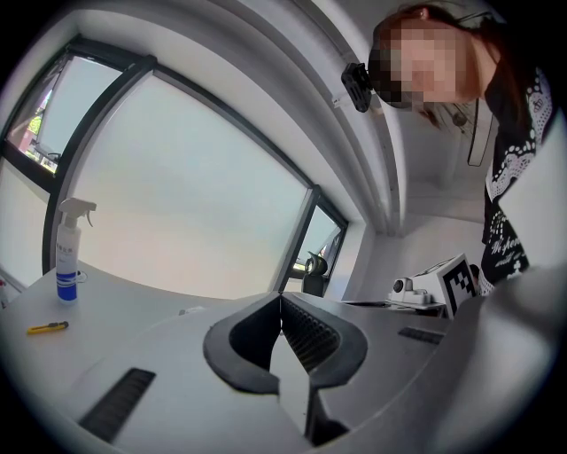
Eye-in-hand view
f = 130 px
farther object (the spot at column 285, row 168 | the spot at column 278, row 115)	The spot at column 285, row 168.
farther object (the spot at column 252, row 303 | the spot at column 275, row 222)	The spot at column 275, row 222.
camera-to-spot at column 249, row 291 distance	42 inches.
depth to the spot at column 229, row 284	37 inches.
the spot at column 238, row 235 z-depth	37 inches.
